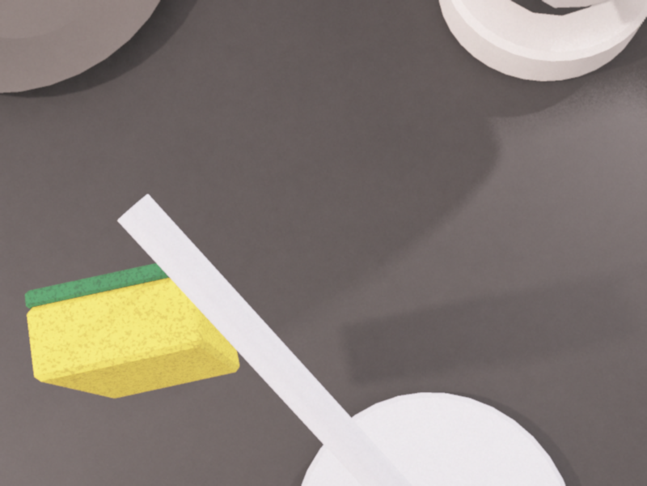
**Question:** Is the spot at pixel (551, 334) at a shallower depth than the sponge at (123, 334)?
[A] No
[B] Yes
**Answer:** A

**Question:** How far from the camera would you say the spot at pixel (502, 58) is?
[A] 0.064 meters
[B] 0.127 meters
[C] 0.503 meters
[D] 0.252 meters
**Answer:** C

**Question:** Estimate the distance between the camera and the spot at pixel (79, 27).
[A] 0.534 meters
[B] 0.991 meters
[C] 1.838 meters
**Answer:** A

**Question:** please estimate depth for the spot at pixel (509, 41)
[A] 1.879 meters
[B] 1.200 meters
[C] 0.489 meters
[D] 0.766 meters
**Answer:** C

**Question:** Tell me how far into the scene the spot at pixel (101, 3) sits, measured from the camera.
[A] 1.114 meters
[B] 2.298 meters
[C] 4.743 meters
[D] 0.540 meters
**Answer:** D

**Question:** please estimate depth for the spot at pixel (355, 146)
[A] 0.513 meters
[B] 0.325 meters
**Answer:** A

**Question:** Depth reading at the spot at pixel (608, 83)?
[A] 0.517 meters
[B] 0.779 meters
**Answer:** A

